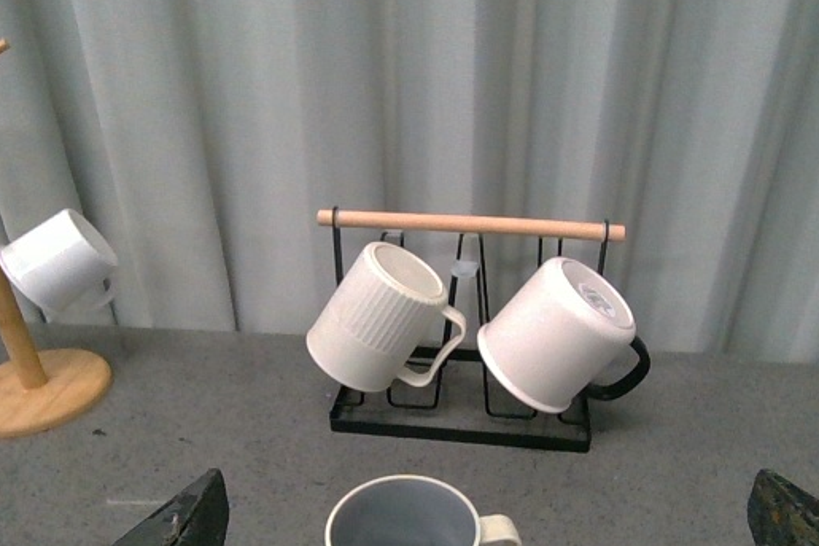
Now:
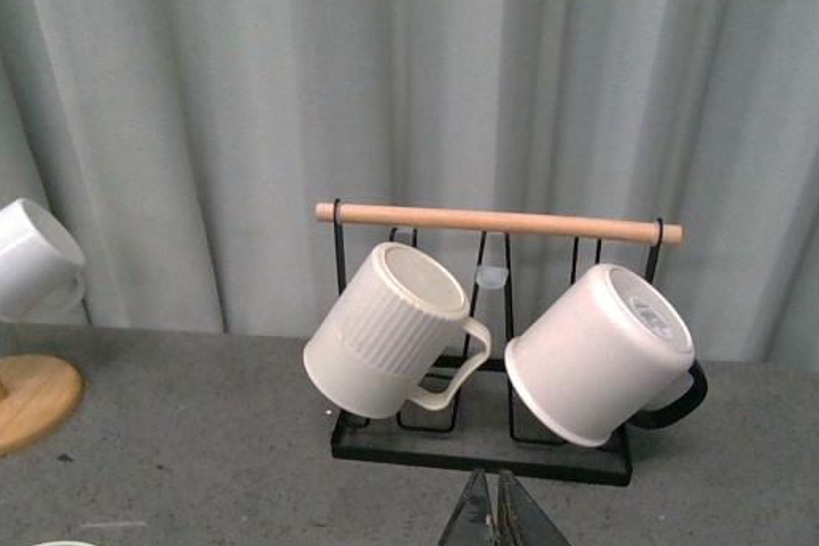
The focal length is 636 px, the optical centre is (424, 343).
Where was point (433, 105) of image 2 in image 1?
[418, 128]
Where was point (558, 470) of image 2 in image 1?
[528, 439]
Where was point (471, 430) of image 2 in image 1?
[453, 409]
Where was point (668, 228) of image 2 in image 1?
[613, 227]
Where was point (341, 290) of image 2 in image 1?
[338, 284]
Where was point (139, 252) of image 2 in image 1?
[162, 258]
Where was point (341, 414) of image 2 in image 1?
[339, 393]
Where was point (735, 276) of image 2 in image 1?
[687, 275]
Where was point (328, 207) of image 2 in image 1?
[327, 214]
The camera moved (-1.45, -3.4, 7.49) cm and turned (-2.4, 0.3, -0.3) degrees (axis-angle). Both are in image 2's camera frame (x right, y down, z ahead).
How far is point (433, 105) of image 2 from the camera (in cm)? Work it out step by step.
Same point in image 1: (418, 128)
Lens distortion: small
With the camera's turn undone = (418, 128) rotated by (2.4, -0.3, 0.3) degrees = (416, 98)
Shift in x = 416 − 433 = -17 px
Pixels from centre = 416 − 424 = -8 px
Depth = (focal length × move right − pixels from centre × move ahead) ÷ shift = (636 × (-1.45) − (-8) × 7.49) ÷ (-17) = (-922.2 − (-59.92)) ÷ (-17) = -862.28 ÷ (-17) = 50.7 cm
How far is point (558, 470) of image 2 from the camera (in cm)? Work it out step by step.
Same point in image 1: (528, 439)
Lens distortion: small
With the camera's turn undone = (528, 439) rotated by (2.4, -0.3, 0.3) degrees = (524, 412)
Shift in y = 412 − 470 = -58 px
Pixels from centre = 412 − 343 = 69 px
Depth = (focal length × move down − pixels from centre × move ahead) ÷ shift = (636 × (-3.4) − 69 × 7.49) ÷ (-58) = (-2162.4 − 516.81) ÷ (-58) = -2679.21 ÷ (-58) = 46.2 cm
